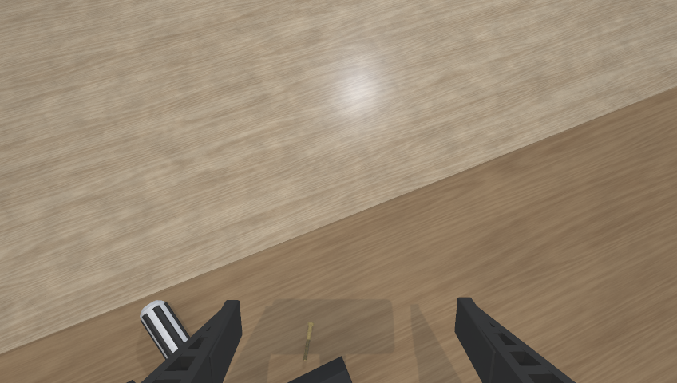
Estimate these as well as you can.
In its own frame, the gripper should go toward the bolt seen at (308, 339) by 1.0 inches left and 2.9 inches down.
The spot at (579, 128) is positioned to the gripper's right.
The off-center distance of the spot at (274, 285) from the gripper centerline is 2.0 inches left.
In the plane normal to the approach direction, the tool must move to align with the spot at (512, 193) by 5.7 inches right and 0.6 inches up.
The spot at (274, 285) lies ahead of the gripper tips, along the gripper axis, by 3.9 inches.
